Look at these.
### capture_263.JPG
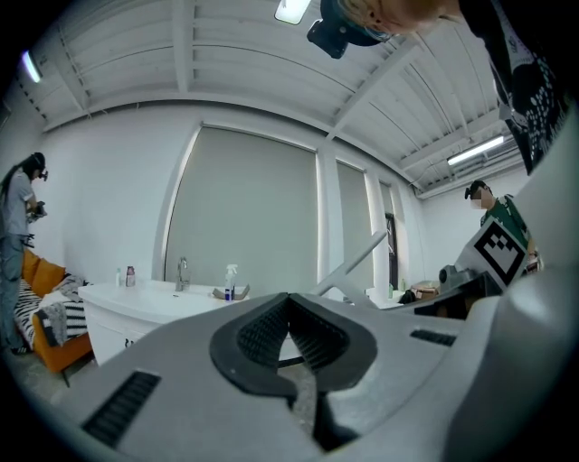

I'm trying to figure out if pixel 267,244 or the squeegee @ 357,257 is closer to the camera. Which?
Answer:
The squeegee @ 357,257.
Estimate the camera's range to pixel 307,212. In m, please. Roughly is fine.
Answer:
It's 1.6 m away.
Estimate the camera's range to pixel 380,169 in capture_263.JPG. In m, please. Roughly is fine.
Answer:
2.2 m from the camera.
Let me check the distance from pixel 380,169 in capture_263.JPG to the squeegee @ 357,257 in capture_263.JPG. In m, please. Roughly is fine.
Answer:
The distance is about 2.9 m.
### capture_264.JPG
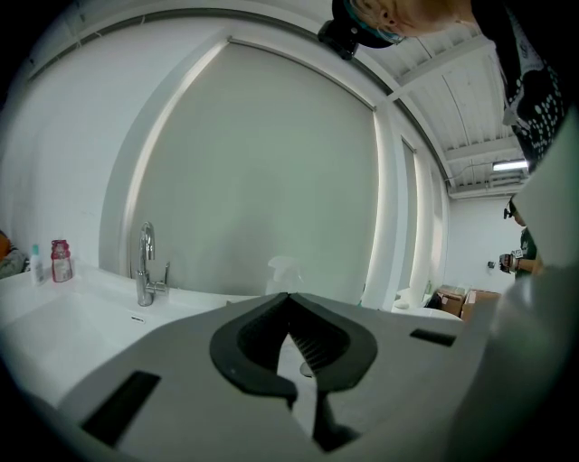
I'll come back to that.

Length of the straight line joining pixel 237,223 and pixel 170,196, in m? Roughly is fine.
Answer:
Straight line: 0.3 m.
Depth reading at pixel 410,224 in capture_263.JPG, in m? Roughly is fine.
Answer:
Close to 2.4 m.
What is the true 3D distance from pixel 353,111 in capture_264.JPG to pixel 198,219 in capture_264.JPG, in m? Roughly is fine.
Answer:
My estimate is 1.5 m.
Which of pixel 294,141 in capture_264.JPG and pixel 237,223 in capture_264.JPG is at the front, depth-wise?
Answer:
Pretty sure it's pixel 237,223 in capture_264.JPG.
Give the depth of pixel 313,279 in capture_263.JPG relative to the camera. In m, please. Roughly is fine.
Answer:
The depth is 1.5 m.
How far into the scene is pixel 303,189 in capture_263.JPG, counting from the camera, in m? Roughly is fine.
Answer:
Approximately 1.6 m.
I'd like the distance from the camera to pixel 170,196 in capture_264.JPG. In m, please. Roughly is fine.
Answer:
About 0.5 m.
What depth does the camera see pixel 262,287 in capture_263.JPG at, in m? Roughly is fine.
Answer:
It's roughly 1.2 m from the lens.
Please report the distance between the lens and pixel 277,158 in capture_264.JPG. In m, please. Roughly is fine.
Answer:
It's roughly 0.7 m from the lens.
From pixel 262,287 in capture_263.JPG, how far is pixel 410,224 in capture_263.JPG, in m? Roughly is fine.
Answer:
About 3.1 m.
